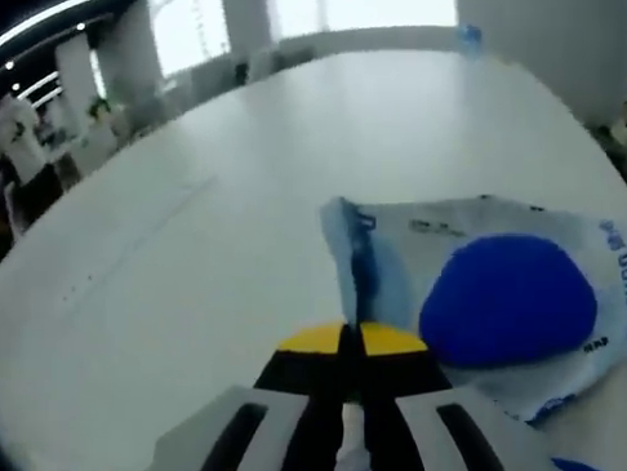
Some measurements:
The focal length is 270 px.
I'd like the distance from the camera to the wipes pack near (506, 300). About 0.104m
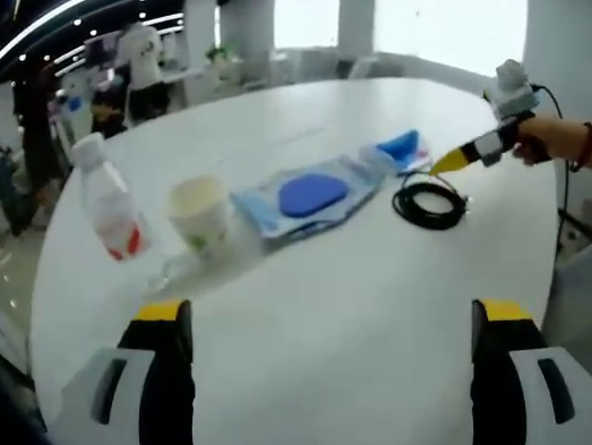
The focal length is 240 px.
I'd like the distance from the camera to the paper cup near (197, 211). About 0.214m
